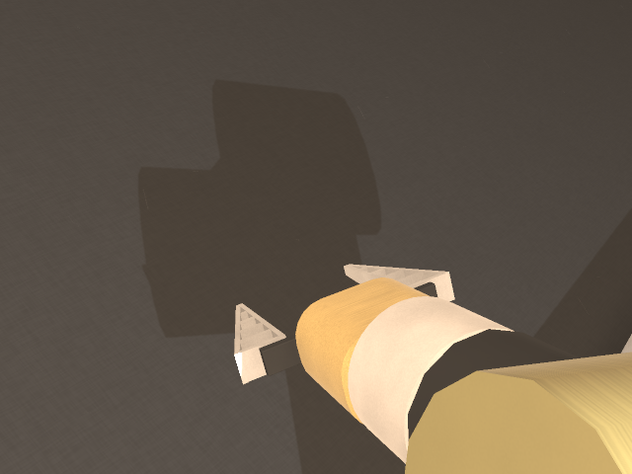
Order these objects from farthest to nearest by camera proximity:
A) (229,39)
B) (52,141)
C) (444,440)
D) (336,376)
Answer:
1. (229,39)
2. (52,141)
3. (336,376)
4. (444,440)

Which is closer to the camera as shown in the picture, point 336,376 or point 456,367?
point 456,367

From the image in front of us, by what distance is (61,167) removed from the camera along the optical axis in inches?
25.13

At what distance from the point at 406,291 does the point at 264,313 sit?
0.28 m

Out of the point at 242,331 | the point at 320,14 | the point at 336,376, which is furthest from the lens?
the point at 320,14

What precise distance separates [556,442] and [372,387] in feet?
0.40

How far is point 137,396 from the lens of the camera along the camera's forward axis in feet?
1.70

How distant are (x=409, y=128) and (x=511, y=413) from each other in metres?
0.75

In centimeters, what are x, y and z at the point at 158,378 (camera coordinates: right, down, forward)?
(-11.3, 10.2, 53.5)

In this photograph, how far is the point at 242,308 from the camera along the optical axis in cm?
44.3

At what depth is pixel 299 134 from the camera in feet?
2.66

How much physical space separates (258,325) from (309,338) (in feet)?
0.20

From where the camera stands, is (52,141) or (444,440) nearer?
(444,440)

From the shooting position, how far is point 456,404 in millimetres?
201

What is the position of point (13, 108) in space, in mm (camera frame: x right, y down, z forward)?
(-270, -115, 664)

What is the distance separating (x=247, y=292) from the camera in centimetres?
62.4

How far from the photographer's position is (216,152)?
73.4 cm

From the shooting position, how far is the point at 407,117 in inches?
36.52

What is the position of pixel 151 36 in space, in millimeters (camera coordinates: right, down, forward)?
(-183, -223, 827)

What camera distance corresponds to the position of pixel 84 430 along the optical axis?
0.49 metres

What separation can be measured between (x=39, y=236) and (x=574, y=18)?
119.1 centimetres

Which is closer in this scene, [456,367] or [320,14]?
[456,367]

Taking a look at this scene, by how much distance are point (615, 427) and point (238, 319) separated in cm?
28.1
